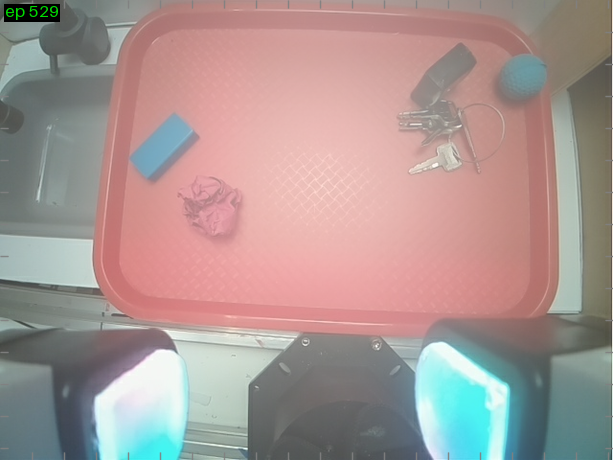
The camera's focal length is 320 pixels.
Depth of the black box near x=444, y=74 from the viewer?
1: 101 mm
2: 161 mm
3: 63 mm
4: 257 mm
4
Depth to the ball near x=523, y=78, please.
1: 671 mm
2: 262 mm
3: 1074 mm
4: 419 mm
2
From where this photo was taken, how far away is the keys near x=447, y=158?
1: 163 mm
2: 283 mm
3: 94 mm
2
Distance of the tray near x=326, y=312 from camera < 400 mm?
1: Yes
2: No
1
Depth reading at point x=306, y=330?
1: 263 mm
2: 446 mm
1
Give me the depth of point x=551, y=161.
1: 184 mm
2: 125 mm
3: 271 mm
3
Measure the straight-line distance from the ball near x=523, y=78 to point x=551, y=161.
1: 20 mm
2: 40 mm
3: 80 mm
3
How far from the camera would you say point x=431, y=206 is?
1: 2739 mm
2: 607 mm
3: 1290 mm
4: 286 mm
4
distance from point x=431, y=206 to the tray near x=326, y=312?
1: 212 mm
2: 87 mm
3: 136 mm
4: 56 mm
3
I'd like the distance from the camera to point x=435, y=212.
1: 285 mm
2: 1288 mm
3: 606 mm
1
